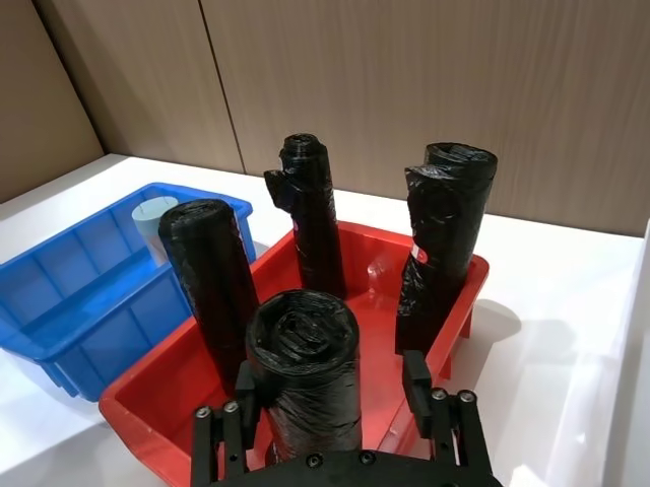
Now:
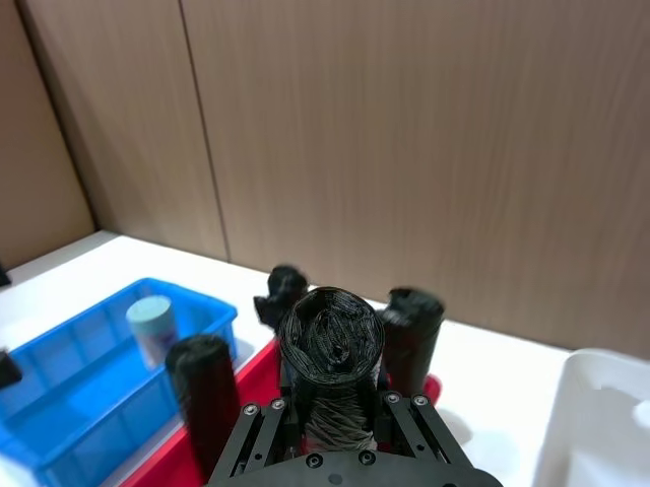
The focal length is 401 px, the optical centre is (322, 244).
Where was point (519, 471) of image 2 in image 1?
[579, 358]
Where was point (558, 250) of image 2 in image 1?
[630, 110]
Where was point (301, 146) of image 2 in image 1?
[313, 19]
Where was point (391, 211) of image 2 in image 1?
[422, 88]
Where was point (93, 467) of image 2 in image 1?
[107, 363]
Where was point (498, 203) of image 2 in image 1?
[554, 58]
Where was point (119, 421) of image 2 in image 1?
[130, 318]
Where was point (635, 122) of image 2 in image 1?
out of view
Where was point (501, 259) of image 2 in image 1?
[555, 132]
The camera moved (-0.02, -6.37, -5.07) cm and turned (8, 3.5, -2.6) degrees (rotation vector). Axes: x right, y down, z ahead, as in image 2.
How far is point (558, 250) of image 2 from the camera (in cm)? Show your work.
In image 1: (630, 110)
Lens distortion: small
Without the rotation = (630, 110) rotated by (-8, -3.5, 2.6) degrees = (588, 186)
Shift in y = 186 - 250 = -64 px
Pixels from centre = 186 - 244 = -58 px
Depth = (focal length * move down - pixels from centre * move ahead) / shift = (401 * (-6.37) - (-58) * (-5.07)) / (-64) = (-2554.37 - 294.06) / (-64) = -2848.43 / (-64) = 44.5 cm
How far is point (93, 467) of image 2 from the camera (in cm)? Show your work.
In image 1: (107, 363)
Lens distortion: small
Without the rotation = (107, 363) rotated by (-8, -3.5, 2.6) degrees = (55, 421)
Shift in y = 421 - 467 = -46 px
Pixels from centre = 421 - 244 = 177 px
Depth = (focal length * move down - pixels from centre * move ahead) / shift = (401 * (-6.37) - 177 * (-5.07)) / (-46) = (-2554.37 - (-897.39)) / (-46) = -1656.98 / (-46) = 36.0 cm
